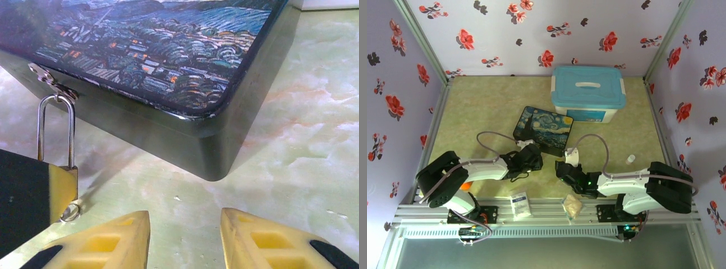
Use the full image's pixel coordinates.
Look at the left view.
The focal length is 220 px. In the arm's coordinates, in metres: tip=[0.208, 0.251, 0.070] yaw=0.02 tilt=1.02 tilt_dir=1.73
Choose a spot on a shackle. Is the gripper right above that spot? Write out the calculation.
Shackle: pixel (72, 135)
Where the gripper would land: (205, 238)
Gap right in the image ≈ -0.090 m
Gap up in the image ≈ 0.070 m
Image right, in the arm's axes = (cos(yaw), sin(yaw)) = (cos(0.02), sin(0.02)) = (1.000, 0.020)
Image up, in the arm's axes = (-sin(yaw), cos(yaw)) = (-0.020, 1.000)
Move = gap right × image right + gap up × image up = -0.090 × (1.000, 0.020) + 0.070 × (-0.020, 1.000) = (-0.091, 0.068) m
Goal = tip + move = (0.208, 0.251) + (-0.091, 0.068) = (0.117, 0.319) m
Length of the move = √((-0.091)² + 0.068²) = 0.114 m
Lined up (within 0.02 m)? 0.114 ≥ 0.02, so no
